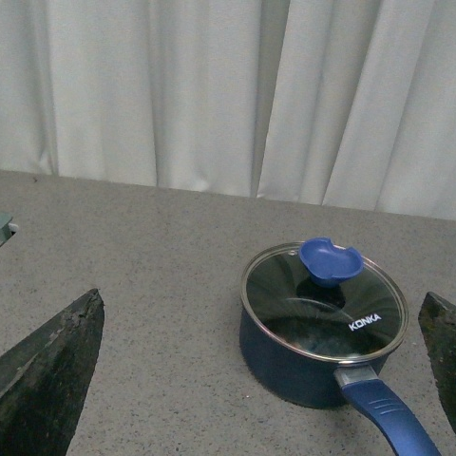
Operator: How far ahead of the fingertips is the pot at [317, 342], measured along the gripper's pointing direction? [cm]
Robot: That'd be 16.4 cm.
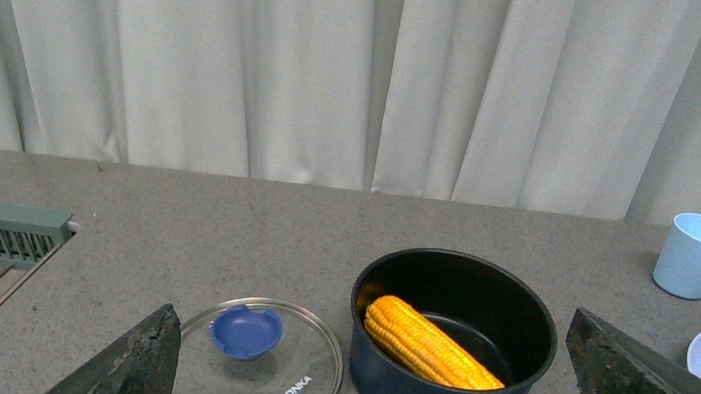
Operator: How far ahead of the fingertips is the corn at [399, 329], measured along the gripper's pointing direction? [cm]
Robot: That'd be 23.7 cm.
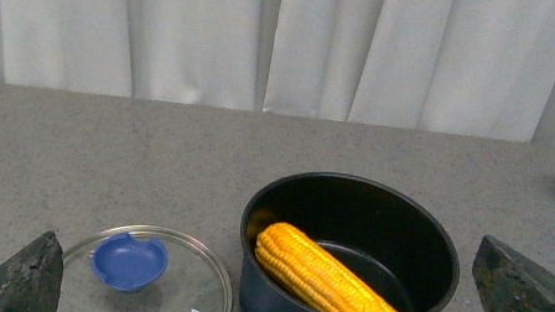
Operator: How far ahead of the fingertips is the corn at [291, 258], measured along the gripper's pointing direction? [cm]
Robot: That'd be 23.9 cm.
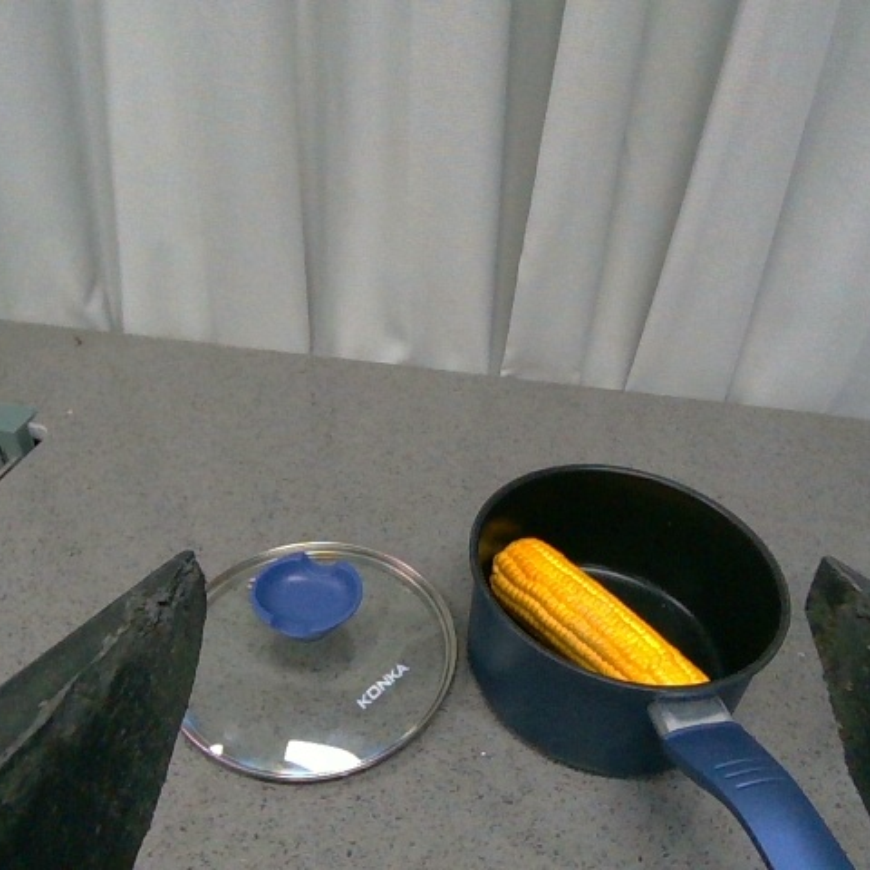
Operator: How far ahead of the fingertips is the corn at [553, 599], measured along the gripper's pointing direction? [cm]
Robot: That'd be 22.9 cm.
